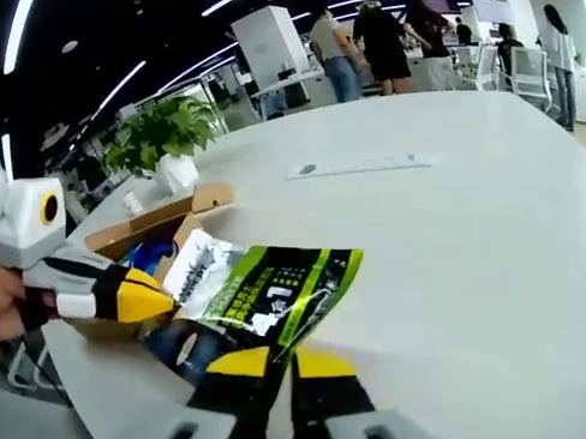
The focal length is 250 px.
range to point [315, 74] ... 2865 mm
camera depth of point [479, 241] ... 230 mm
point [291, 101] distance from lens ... 4412 mm
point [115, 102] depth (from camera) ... 4694 mm
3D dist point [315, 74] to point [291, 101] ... 1623 mm
